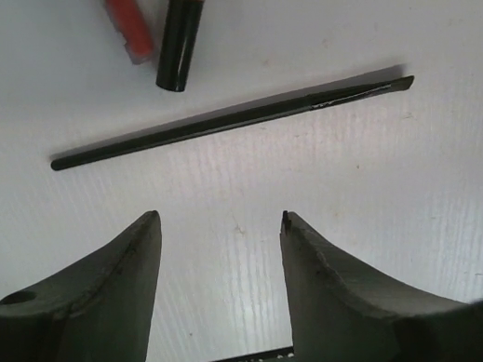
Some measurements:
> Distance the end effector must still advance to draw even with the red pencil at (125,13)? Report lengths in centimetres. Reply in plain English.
To be level with the red pencil at (125,13), the gripper must still advance 6.6 cm.
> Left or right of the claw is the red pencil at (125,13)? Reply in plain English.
In the photo, the red pencil at (125,13) is found to the left of the gripper.
